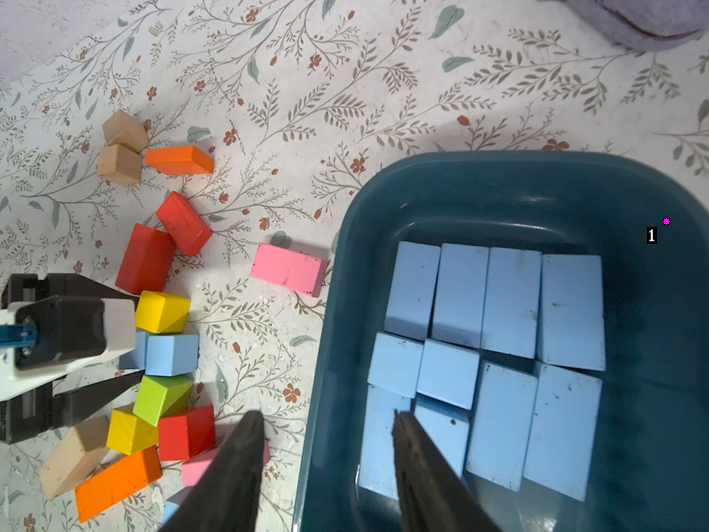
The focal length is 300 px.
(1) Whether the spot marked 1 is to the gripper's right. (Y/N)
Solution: Y
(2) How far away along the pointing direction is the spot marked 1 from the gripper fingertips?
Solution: roughly 2.7 inches
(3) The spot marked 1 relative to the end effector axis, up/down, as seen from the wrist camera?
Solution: 1.6 inches up
